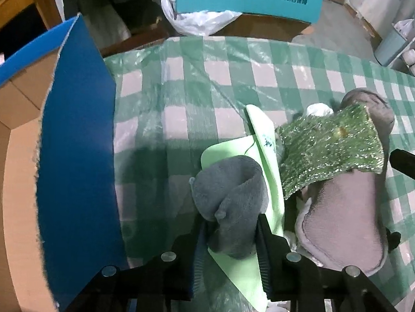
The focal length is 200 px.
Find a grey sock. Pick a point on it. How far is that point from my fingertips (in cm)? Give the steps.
Where the fingertips would meet: pixel (229, 219), depth: about 13.1 cm
Grey sock: pixel (231, 188), depth: about 10.6 cm
Forward = object depth - fingertip depth = 10.6 - 13.1 = -2.5 cm
Right of the fingertips: about 0.1 cm
Down from the fingertips: about -2.3 cm
Total distance = sqrt(forward^2 + right^2 + down^2) = sqrt((-2.5)^2 + 0.1^2 + (-2.3)^2) = 3.4 cm
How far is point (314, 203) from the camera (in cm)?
14.8
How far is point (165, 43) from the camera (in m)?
0.20
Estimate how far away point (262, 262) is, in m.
0.09
